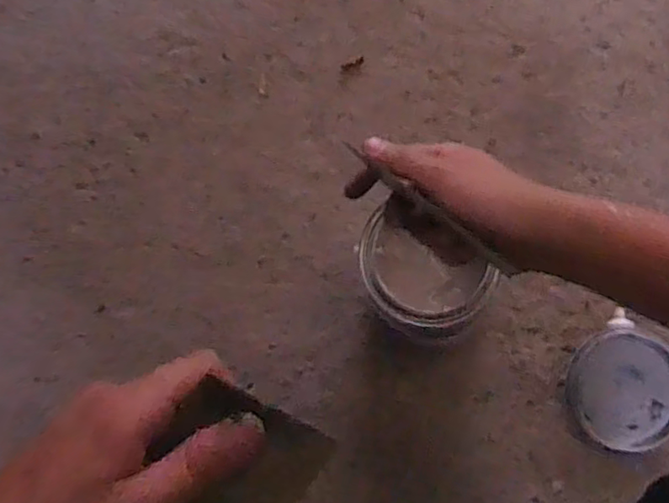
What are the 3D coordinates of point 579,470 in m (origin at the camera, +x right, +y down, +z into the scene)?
(0.296, 0.260, 0.716)

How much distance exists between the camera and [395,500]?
2.497 ft

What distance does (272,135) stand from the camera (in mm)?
865

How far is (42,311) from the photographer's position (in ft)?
2.86

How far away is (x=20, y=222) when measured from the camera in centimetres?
90.6

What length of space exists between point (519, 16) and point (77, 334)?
763 mm

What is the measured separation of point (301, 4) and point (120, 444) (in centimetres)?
79.9

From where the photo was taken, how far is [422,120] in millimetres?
842

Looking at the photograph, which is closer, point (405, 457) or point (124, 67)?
point (405, 457)

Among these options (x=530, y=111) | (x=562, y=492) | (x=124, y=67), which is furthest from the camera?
(x=124, y=67)

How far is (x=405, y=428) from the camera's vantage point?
2.551 feet

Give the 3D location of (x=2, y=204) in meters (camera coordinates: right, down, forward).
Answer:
(-0.456, -0.073, 0.918)

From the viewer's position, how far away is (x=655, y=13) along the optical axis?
82.0 centimetres

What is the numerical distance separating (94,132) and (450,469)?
0.69 meters

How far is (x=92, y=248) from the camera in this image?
88.1 cm

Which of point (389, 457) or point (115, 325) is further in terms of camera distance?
point (115, 325)

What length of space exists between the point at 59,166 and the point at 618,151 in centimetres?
79.9

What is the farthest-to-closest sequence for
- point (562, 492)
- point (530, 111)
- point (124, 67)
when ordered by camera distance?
point (124, 67) → point (530, 111) → point (562, 492)

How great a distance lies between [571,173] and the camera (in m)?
0.79

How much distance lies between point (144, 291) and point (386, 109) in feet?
1.36

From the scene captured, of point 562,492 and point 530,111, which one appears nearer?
point 562,492

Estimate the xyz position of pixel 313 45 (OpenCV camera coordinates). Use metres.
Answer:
(-0.030, -0.317, 0.904)

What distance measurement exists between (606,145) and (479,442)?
17.08 inches
